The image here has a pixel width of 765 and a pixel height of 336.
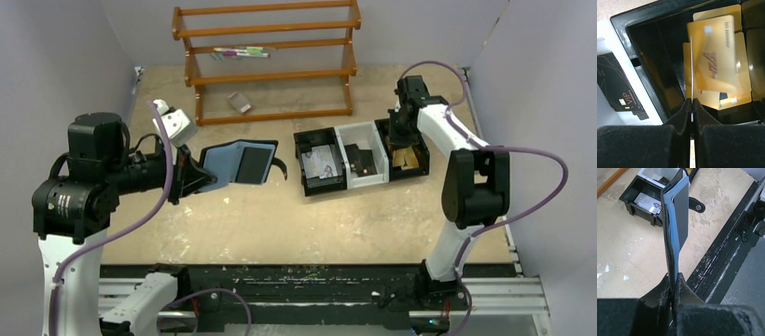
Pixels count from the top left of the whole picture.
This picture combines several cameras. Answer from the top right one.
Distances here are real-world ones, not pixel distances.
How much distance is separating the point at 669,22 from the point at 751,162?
166mm

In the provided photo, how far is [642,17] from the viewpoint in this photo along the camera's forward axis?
0.098 metres

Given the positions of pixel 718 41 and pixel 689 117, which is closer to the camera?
pixel 689 117

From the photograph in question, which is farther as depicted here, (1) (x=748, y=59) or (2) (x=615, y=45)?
(1) (x=748, y=59)

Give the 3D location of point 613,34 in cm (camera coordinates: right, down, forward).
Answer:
(-4.9, -3.6, 10.5)

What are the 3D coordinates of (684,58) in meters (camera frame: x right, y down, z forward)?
(0.005, -0.031, 0.169)

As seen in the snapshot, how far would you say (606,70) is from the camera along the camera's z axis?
19.9 cm

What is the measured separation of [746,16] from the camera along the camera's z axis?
138 millimetres

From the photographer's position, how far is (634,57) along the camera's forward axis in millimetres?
112

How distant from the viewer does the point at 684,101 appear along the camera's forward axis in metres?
0.198

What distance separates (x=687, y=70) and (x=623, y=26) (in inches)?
3.39

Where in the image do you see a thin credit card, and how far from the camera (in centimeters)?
(691, 70), 16.1 centimeters

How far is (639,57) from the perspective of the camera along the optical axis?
112 mm

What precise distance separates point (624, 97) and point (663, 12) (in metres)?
0.157

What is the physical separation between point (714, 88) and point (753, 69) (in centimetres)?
5.2

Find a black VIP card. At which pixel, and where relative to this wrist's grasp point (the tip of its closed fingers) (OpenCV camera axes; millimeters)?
[614,84], offset (-109, -17, 59)

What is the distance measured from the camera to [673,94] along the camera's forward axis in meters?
0.163

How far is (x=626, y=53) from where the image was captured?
11.1cm

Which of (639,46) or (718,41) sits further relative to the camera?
(718,41)
